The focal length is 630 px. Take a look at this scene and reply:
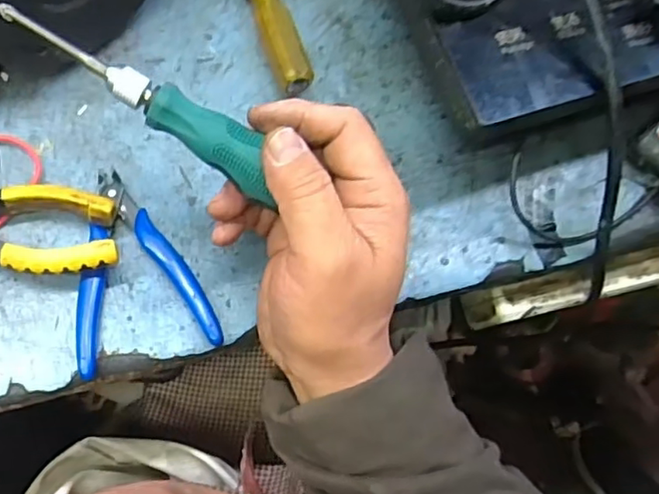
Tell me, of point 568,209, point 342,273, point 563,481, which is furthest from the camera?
point 563,481

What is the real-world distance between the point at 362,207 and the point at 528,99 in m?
0.119

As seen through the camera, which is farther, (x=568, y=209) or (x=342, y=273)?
(x=568, y=209)

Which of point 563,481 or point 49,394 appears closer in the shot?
point 49,394

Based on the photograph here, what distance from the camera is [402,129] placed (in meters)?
0.425

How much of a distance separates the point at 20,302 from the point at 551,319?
1064 mm

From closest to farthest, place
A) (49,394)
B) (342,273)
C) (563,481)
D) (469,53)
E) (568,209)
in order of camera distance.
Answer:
(342,273)
(49,394)
(469,53)
(568,209)
(563,481)

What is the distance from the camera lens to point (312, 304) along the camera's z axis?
0.289 m

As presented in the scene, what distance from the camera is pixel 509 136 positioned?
1.277ft

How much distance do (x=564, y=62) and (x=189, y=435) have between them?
0.410 meters

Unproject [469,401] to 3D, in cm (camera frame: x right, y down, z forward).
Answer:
(25.0, 29.4, 123.1)

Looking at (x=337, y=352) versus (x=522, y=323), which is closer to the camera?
(x=337, y=352)

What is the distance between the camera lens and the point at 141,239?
13.75 inches

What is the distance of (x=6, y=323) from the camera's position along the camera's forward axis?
32.2cm

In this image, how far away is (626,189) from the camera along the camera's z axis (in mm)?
443

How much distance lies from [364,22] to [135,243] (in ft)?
0.695

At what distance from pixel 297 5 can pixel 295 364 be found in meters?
0.246

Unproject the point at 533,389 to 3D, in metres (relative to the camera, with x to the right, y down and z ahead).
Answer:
(0.357, 0.268, 1.230)

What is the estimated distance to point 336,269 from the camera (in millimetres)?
285

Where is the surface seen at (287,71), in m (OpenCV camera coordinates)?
(-0.029, -0.103, 0.395)

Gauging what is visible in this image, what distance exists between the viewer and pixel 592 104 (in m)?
0.388

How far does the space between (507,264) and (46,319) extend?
27.4 cm

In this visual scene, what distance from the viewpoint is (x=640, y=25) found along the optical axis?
0.404 metres
